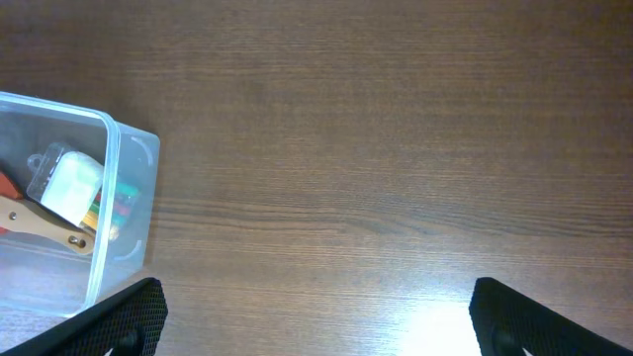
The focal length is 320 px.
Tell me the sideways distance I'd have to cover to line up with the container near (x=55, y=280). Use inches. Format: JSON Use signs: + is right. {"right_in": -12.3}
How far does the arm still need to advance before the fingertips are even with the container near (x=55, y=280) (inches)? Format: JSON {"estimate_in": 8.8}
